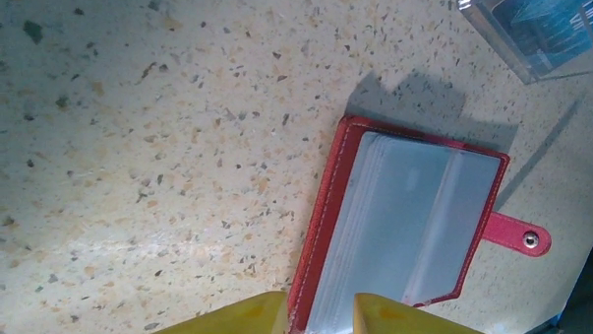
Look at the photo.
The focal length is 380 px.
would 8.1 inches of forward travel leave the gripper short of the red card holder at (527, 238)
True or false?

false

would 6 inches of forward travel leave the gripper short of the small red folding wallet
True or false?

false

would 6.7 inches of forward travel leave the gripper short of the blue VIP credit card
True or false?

false

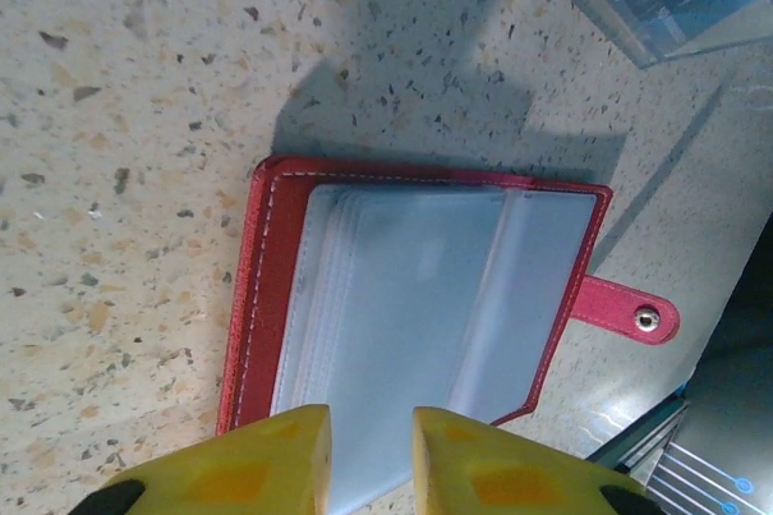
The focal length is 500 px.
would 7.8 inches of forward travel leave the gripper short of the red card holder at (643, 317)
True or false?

false

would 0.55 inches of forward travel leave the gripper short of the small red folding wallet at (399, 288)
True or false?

true

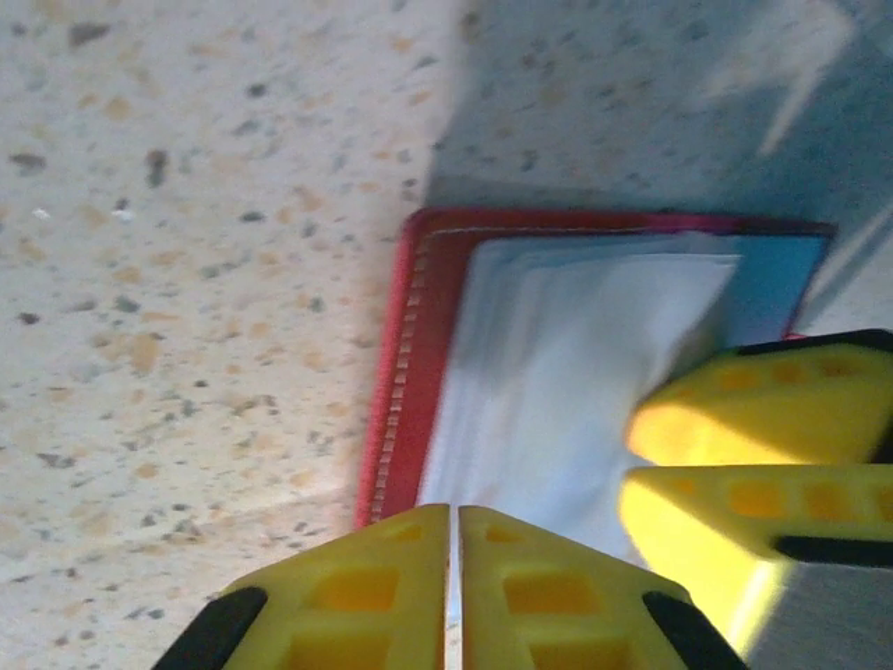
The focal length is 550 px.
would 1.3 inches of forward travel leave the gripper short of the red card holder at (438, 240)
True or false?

false

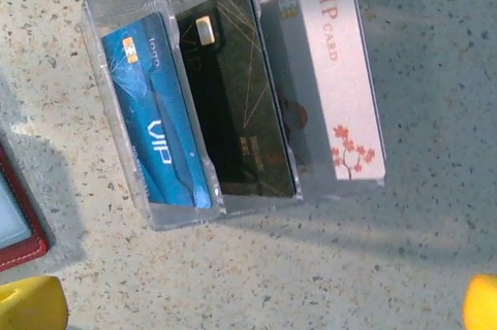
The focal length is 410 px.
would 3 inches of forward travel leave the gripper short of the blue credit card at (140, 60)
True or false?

true

